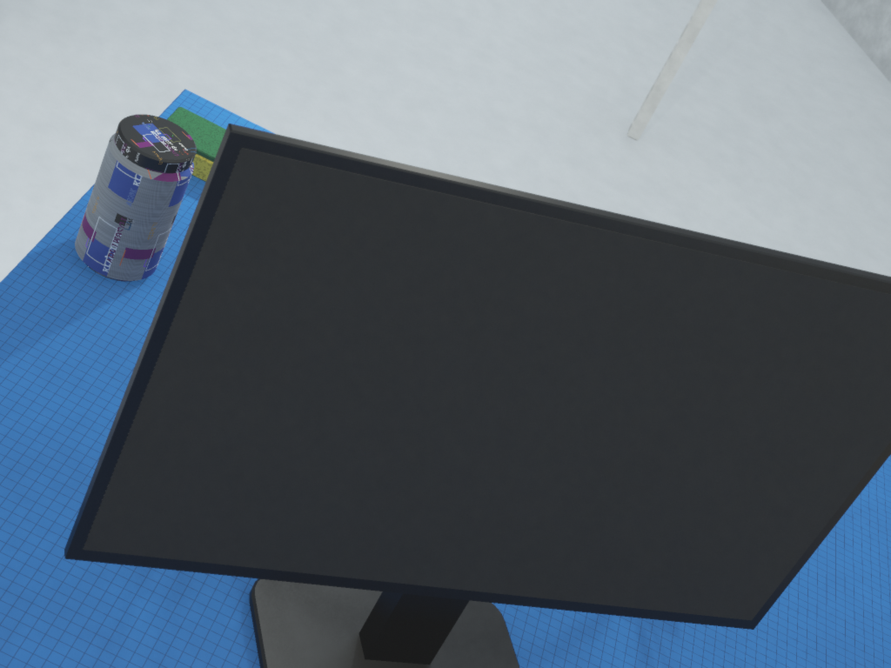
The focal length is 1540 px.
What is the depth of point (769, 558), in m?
1.18
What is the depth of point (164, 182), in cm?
135.3
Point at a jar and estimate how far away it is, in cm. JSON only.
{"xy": [136, 197], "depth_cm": 135.8}
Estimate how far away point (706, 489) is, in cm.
111.1
